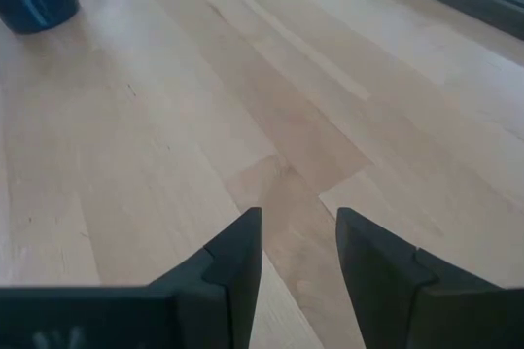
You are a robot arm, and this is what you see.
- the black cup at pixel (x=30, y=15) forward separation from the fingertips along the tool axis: 305 mm
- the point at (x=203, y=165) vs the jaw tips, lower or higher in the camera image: higher
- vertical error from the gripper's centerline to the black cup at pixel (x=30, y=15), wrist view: up: 101 mm
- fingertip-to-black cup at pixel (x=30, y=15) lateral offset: left: 292 mm
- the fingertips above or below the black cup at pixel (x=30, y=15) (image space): below
